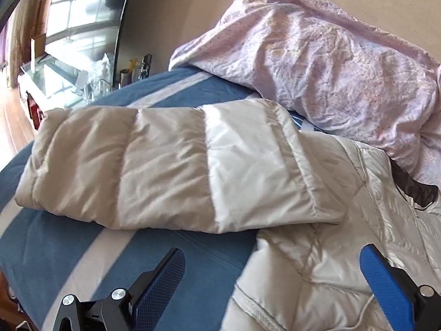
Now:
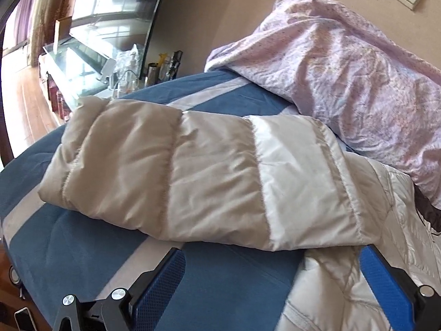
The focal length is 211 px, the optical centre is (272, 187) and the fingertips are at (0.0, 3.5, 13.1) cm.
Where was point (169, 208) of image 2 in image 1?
[119, 198]
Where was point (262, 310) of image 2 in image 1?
[212, 294]
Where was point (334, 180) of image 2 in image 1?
[284, 156]
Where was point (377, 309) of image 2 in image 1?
[344, 291]
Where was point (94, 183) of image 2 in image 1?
[57, 184]
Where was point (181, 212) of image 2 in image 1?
[129, 201]
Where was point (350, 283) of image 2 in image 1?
[310, 265]
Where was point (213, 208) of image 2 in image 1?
[157, 194]
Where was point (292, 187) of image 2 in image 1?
[237, 168]
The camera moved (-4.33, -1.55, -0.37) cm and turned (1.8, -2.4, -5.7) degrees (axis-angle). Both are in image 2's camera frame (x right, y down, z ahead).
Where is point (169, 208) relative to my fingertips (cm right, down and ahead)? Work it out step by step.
In image 1: (119, 198)
Lens distortion: too large to triangulate
Depth by eye: about 15.6 cm
Right of the camera: about -8.4 cm
Down from the camera: about 1.7 cm
Offset = (right, down, depth) - fingertips = (-8.4, 1.7, 15.6) - (0.0, 3.5, 13.1) = (-8.4, -1.8, 2.5) cm
Between the fingers? no
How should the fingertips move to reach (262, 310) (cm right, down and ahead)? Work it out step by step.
In image 1: (212, 294)
Lens distortion: too large to triangulate
Depth by eye: about 15.7 cm
Right of the camera: about -0.9 cm
Down from the camera: about 10.5 cm
Offset = (right, down, depth) - fingertips = (-0.9, 10.5, 15.7) - (0.0, 3.5, 13.1) = (-0.9, 7.0, 2.6) cm
Between the fingers? no
